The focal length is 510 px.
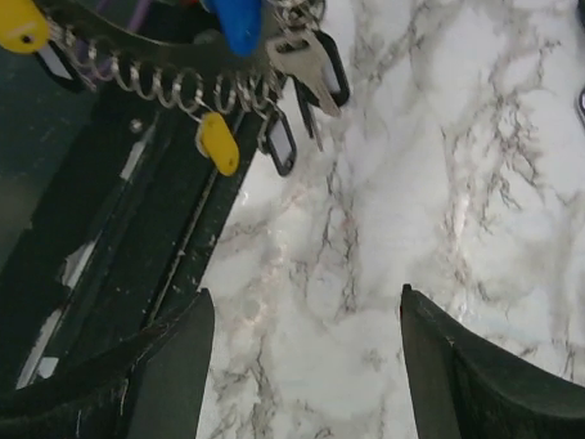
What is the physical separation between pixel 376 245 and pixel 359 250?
0.013 meters

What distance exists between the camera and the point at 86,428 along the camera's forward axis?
69 millimetres

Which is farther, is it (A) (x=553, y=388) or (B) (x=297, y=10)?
(B) (x=297, y=10)

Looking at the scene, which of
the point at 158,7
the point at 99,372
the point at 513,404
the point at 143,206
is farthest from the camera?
the point at 158,7

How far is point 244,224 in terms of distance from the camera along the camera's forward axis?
0.402 metres

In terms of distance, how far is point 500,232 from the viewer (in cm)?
37.6

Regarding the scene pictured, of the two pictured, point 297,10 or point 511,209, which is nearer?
point 297,10

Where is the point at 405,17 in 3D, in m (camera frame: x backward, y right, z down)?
(-0.466, 0.105, -0.187)

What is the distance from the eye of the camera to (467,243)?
1.230 feet

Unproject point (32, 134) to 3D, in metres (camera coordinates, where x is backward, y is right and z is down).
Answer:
(-0.455, -0.225, -0.074)

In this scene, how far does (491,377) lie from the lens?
3.17 inches

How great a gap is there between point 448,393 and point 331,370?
10.86 inches

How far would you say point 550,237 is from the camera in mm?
369

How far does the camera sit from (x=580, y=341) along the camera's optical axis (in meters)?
0.338

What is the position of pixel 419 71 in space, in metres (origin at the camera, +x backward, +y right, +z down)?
(-0.441, 0.112, -0.130)

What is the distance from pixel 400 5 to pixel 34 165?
1.169ft

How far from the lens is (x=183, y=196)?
0.420 metres

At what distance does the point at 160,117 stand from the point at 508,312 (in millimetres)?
325

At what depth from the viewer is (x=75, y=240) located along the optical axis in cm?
41.0

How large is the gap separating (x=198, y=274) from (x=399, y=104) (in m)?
0.218

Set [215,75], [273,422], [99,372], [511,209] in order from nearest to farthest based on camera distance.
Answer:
1. [99,372]
2. [215,75]
3. [273,422]
4. [511,209]

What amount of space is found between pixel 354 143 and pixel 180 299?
186 mm

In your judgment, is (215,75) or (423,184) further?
(423,184)
